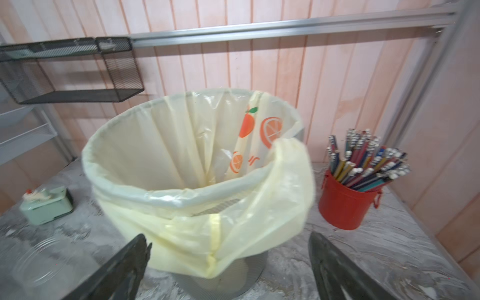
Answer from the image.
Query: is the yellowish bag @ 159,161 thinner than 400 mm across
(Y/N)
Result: Y.
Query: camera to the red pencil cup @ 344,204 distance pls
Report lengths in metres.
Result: Looks like 0.358 m.
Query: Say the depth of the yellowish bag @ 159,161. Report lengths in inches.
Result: Roughly 11.3 in.
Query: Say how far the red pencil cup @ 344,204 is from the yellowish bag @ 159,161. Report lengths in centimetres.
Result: It comes to 38.4 cm.
